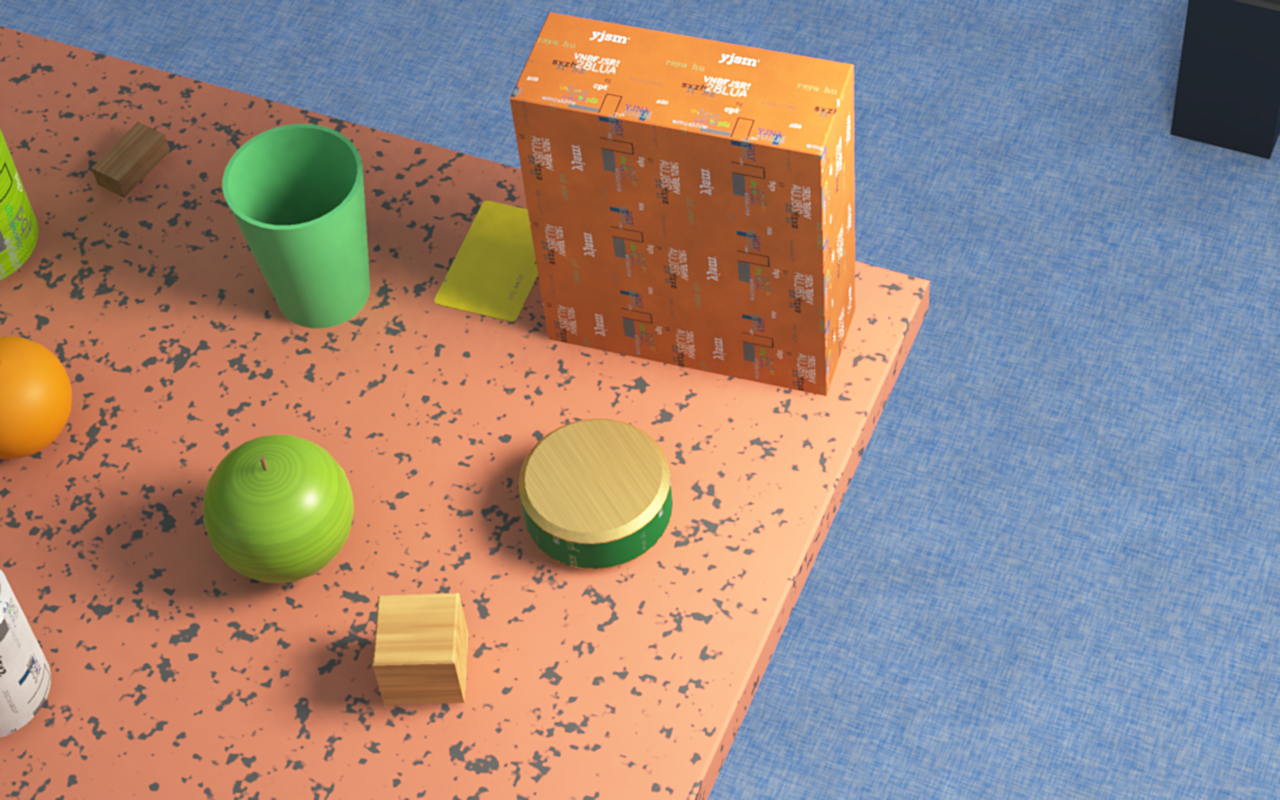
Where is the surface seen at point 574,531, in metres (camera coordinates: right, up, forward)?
(-0.036, -0.072, 1.420)

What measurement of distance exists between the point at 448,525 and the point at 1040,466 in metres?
1.243

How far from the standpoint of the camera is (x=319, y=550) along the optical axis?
1.416 meters

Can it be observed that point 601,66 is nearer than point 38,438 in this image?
Yes

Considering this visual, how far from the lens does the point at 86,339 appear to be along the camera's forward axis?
5.159 feet

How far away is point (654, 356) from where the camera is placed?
1.526 metres

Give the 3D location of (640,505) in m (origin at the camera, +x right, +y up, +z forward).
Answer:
(0.000, -0.058, 1.427)

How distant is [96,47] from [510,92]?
0.508 m

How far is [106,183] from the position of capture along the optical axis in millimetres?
1640

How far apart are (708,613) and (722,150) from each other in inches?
10.12

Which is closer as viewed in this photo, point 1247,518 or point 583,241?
point 583,241

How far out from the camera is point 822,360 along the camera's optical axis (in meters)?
1.479

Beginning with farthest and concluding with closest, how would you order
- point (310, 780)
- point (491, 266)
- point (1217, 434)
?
point (1217, 434) → point (491, 266) → point (310, 780)

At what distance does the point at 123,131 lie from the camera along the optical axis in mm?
1675

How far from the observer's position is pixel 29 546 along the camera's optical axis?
148.3cm

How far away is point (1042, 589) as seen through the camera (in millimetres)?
2517

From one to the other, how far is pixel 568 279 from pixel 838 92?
215mm
